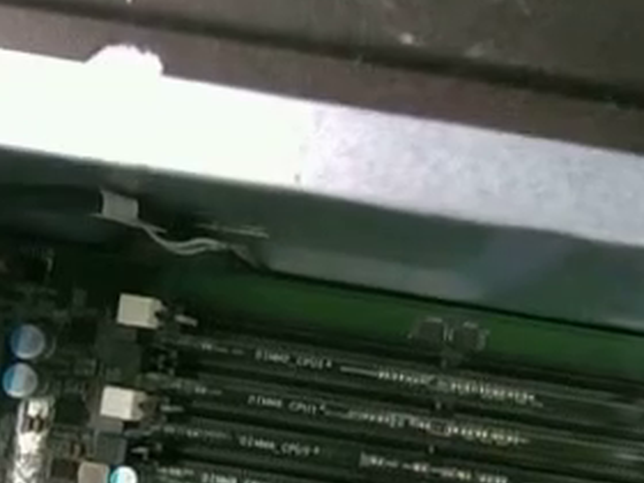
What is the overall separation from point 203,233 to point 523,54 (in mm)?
136

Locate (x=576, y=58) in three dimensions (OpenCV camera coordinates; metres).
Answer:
(0.018, -0.013, 0.065)

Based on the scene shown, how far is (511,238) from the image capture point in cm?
6.9

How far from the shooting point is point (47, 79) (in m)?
0.068

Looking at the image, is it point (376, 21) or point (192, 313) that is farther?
point (192, 313)

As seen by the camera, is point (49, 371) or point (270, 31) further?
point (49, 371)

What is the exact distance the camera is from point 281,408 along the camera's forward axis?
20.9 centimetres

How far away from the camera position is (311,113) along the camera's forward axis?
67mm

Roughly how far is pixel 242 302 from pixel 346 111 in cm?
15.0

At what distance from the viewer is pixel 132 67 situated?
6.8cm

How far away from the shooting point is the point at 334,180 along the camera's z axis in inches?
2.60

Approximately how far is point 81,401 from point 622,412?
0.413ft

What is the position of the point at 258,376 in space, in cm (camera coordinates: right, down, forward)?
(-1.5, 3.1, 21.0)

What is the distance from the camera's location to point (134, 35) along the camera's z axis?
0.224 feet

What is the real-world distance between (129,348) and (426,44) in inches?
5.71

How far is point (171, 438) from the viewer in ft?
0.683

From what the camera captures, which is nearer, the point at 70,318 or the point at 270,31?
the point at 270,31

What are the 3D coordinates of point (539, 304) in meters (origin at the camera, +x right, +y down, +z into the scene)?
(0.047, 0.014, 0.195)

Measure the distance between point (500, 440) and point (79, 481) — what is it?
9.8 cm

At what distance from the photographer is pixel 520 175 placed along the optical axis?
0.215ft
